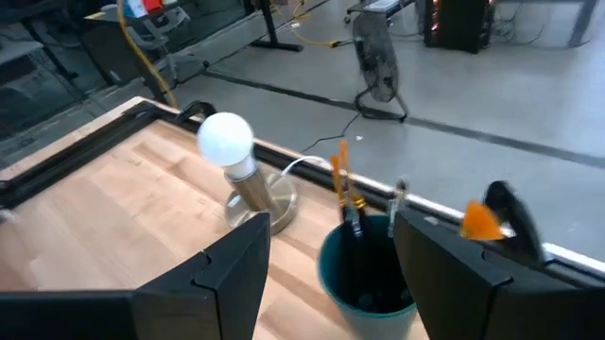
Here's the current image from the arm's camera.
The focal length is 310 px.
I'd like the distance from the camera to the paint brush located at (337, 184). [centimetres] It's roughly 22.8cm from the lens.
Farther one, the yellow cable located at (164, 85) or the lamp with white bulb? The yellow cable is further.
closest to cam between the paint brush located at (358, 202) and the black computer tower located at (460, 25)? The nearer one is the paint brush.
